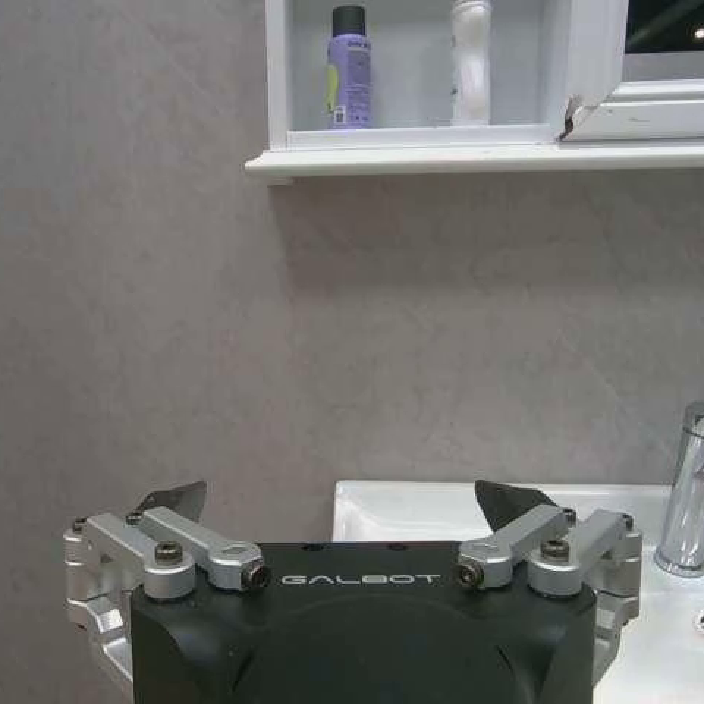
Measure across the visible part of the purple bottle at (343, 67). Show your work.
Physical size ≈ 4.2 cm
Opposite edges: (327, 67), (370, 67)
Apparent size = 370 − 327 = 43 px
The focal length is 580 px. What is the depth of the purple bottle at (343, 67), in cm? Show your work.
Distance = focal length × physical size / apparent size = 580 × 4.2 / 43 = 56.7 cm
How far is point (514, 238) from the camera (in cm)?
66.1
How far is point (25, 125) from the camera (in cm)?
68.6
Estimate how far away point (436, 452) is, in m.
0.725
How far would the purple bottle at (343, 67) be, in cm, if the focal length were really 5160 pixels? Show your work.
Distance = focal length × physical size / apparent size = 5160 × 4.2 / 43 = 504.0 cm
